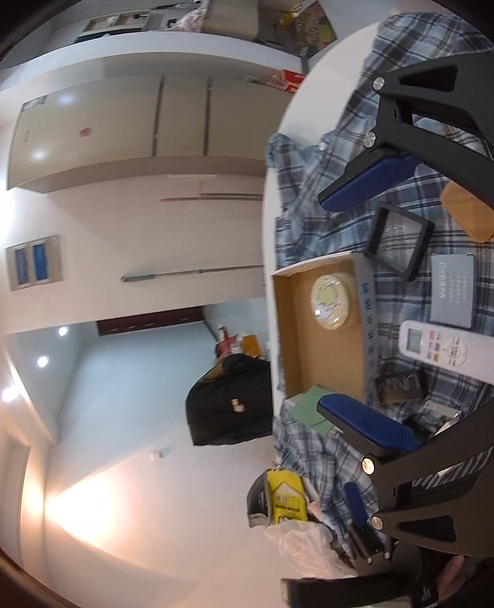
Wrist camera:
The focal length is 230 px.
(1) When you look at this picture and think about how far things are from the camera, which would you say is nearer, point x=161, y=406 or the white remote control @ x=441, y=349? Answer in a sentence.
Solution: In the comparison between point x=161, y=406 and the white remote control @ x=441, y=349, the closer to the camera is the white remote control @ x=441, y=349.
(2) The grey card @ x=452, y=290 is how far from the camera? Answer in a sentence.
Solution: The distance between the lens and the grey card @ x=452, y=290 is 6.0 inches.
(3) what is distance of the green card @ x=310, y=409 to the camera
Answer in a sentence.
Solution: In camera coordinates, the green card @ x=310, y=409 has a depth of 13.5 inches.
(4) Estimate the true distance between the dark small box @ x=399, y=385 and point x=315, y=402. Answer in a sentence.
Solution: As the crow flies, the dark small box @ x=399, y=385 to point x=315, y=402 is 6.2 inches.
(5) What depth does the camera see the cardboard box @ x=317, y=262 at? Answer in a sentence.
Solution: The scene depth at the cardboard box @ x=317, y=262 is 12.1 inches.
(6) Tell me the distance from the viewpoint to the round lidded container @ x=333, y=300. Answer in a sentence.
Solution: The range from the camera to the round lidded container @ x=333, y=300 is 10.6 inches.
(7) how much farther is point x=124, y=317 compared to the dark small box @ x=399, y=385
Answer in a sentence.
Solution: Measured from the camera, point x=124, y=317 sits behind the dark small box @ x=399, y=385 by 144.3 inches.
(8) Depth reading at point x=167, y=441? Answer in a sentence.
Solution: The distance from the camera to point x=167, y=441 comes out to 71.9 inches.
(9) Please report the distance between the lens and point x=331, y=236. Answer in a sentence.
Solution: Point x=331, y=236 sits 12.4 inches from the camera.
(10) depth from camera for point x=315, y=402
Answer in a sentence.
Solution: Point x=315, y=402 is at a depth of 13.6 inches.
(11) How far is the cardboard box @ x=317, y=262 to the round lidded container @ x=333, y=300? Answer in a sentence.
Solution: The straight-line distance between the cardboard box @ x=317, y=262 and the round lidded container @ x=333, y=300 is 2.6 inches.
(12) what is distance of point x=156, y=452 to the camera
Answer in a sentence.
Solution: Relative to the camera, point x=156, y=452 sits at a depth of 65.9 inches.
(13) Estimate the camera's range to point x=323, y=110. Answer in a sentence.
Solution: The distance from the camera to point x=323, y=110 comes out to 10.3 inches.
